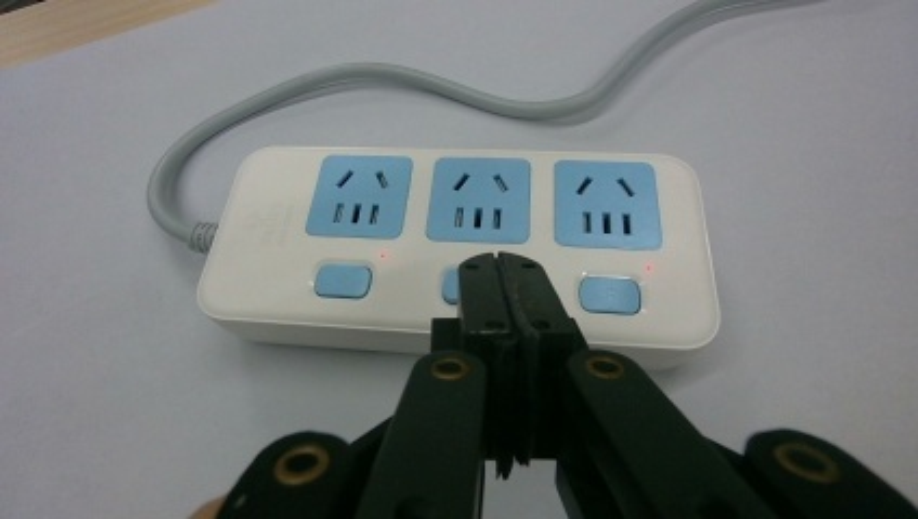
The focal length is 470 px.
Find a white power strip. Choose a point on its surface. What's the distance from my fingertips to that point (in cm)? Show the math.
Where the fingertips would meet: pixel (499, 291), depth: about 11.4 cm
White power strip: pixel (455, 245), depth: about 15.3 cm
Forward = object depth - fingertip depth = 15.3 - 11.4 = 3.9 cm
Right of the fingertips: about -1.1 cm
Down from the fingertips: about -1.2 cm
Straight-line distance = sqrt(forward^2 + right^2 + down^2) = sqrt(3.9^2 + (-1.1)^2 + (-1.2)^2) = 4.2 cm
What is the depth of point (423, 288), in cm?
14.8
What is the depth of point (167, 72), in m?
0.246
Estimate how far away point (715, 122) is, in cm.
20.4
